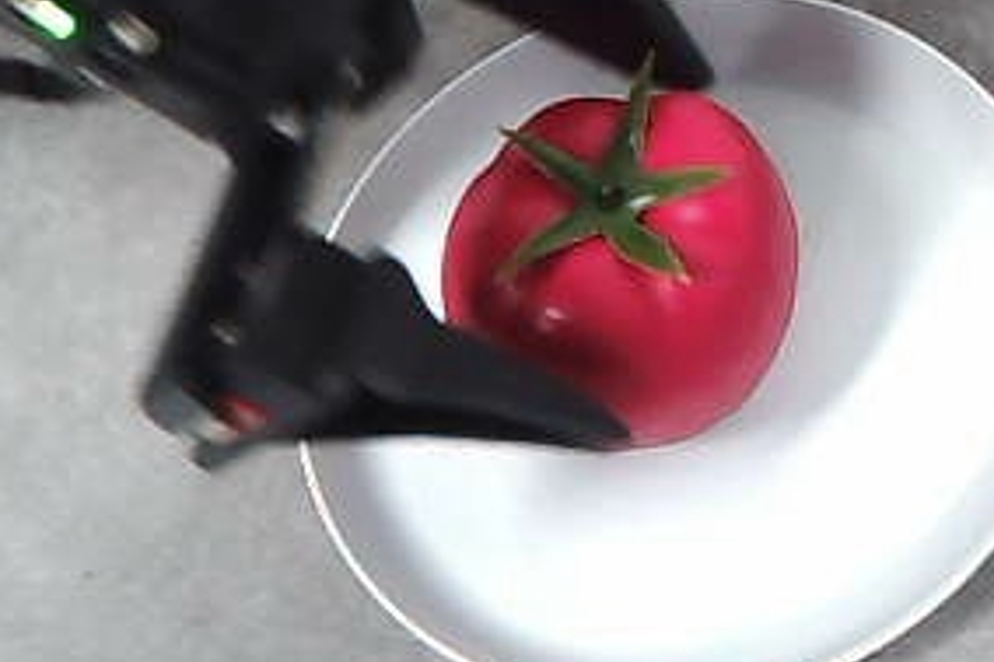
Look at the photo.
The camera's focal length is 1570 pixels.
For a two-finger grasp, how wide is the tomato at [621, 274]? Best guess: 0.074 meters.
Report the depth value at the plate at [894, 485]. Its depth is about 0.351 meters.
